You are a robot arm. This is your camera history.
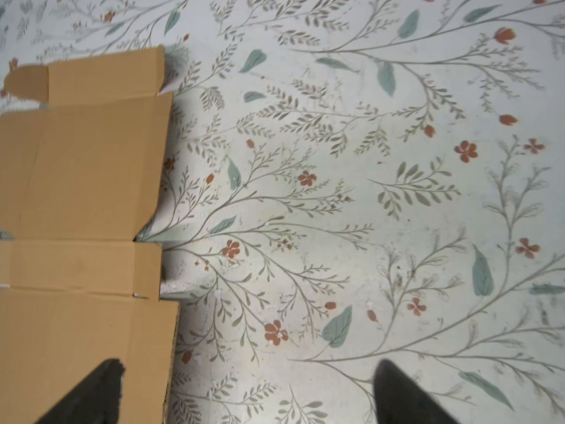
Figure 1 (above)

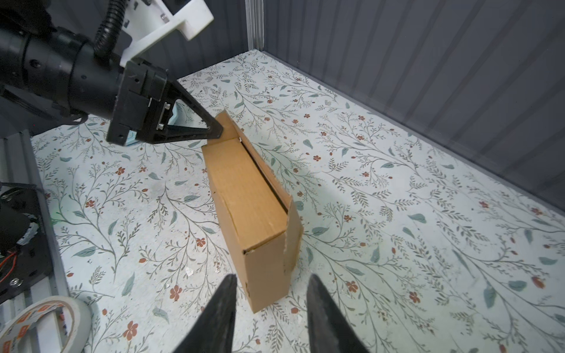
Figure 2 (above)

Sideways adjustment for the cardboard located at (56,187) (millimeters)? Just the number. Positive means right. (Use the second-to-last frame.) -219
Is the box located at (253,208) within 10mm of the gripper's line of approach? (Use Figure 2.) no
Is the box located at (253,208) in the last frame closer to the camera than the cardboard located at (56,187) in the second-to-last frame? yes
